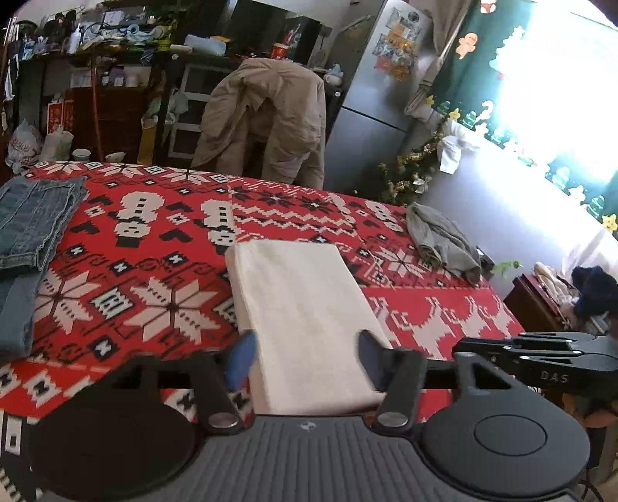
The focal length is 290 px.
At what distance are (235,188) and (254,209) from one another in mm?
76

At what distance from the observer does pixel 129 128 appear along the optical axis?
4.183ft

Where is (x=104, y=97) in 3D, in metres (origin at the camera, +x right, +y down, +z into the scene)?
(-1.154, -0.969, 1.090)

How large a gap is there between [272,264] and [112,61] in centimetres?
175.1

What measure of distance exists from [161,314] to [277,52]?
1.604 metres

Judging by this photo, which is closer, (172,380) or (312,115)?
(172,380)

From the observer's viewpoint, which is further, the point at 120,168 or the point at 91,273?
the point at 120,168

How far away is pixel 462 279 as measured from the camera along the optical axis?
529 millimetres

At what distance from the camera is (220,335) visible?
0.855 ft

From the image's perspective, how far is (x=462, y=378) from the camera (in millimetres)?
72

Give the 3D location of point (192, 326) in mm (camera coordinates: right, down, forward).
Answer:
(-111, 54, 256)

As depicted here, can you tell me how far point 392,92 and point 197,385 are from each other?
6.033 feet

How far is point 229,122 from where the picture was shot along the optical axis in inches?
39.96

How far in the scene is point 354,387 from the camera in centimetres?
21.5

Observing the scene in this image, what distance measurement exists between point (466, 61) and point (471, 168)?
1.995 ft

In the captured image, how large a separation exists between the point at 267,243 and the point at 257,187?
0.263 meters

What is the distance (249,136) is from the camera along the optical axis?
44.59 inches

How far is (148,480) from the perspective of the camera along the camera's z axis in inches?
1.48

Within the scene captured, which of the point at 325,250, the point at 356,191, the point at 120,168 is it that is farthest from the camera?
the point at 356,191

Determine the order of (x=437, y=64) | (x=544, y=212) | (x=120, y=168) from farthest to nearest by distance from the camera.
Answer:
(x=437, y=64) > (x=544, y=212) > (x=120, y=168)

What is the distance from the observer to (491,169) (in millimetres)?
1150

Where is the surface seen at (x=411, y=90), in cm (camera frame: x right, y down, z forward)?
(62.8, -109.2, 142.9)

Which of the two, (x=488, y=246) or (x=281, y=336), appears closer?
(x=281, y=336)
